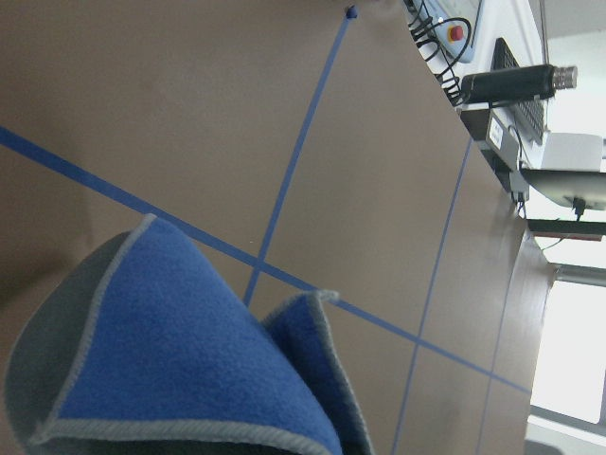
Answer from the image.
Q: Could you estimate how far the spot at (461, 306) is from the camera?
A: 80.5 centimetres
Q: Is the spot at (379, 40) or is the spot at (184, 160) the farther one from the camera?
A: The spot at (379, 40)
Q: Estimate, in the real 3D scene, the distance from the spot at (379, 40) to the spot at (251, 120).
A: 26.8 centimetres
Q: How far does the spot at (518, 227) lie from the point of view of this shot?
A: 103.3 centimetres
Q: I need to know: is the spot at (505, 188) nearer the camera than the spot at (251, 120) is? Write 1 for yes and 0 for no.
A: 0
